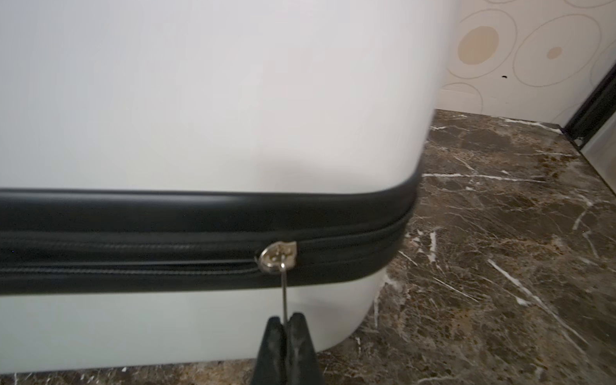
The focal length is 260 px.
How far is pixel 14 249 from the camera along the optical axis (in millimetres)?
78

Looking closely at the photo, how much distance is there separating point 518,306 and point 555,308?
33mm

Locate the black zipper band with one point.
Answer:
[117,247]

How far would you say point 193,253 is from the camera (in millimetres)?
95

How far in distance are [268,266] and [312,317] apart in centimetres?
6.1

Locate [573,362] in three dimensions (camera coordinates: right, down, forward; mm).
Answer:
(212, 127, 236)

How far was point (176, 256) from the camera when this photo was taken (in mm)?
94

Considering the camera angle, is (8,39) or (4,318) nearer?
(8,39)

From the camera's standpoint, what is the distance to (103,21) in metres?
0.057

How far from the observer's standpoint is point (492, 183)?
373 mm

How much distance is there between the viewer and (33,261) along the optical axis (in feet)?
0.272

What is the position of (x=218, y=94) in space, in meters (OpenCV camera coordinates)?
(-0.024, -0.025, 0.068)

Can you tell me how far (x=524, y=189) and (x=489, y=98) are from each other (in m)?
0.223

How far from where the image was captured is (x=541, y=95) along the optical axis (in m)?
0.494

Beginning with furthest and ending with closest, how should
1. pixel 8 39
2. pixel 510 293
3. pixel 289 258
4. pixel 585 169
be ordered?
pixel 585 169 → pixel 510 293 → pixel 289 258 → pixel 8 39

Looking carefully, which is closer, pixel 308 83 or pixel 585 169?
pixel 308 83

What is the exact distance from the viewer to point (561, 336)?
0.249m

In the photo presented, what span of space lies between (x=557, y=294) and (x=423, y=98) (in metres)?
0.300
